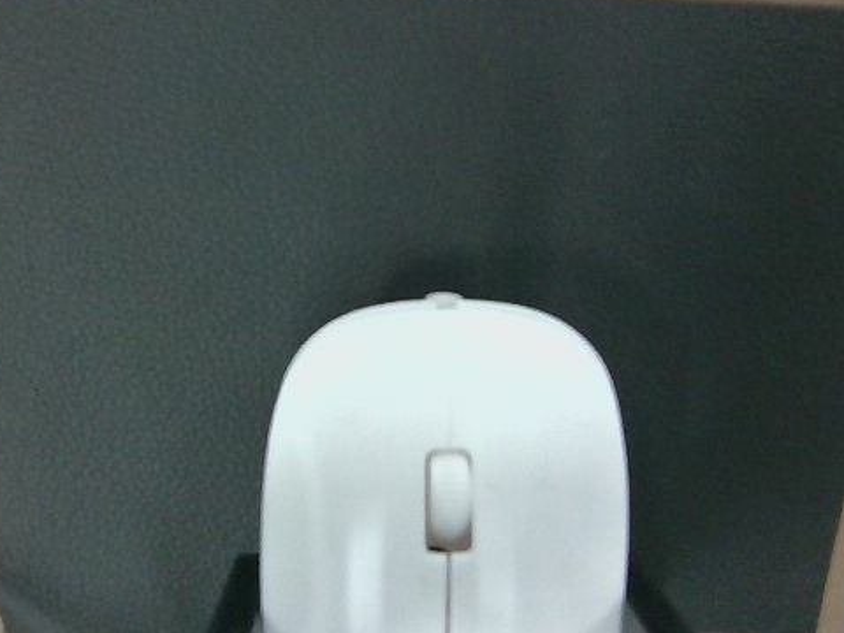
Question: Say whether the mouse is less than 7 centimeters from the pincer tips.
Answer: Yes.

